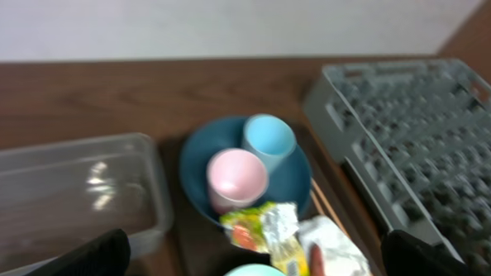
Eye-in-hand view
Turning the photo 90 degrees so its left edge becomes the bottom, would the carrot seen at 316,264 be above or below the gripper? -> above
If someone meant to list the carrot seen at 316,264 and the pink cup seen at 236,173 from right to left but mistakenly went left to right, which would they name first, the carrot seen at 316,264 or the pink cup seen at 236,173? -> the pink cup
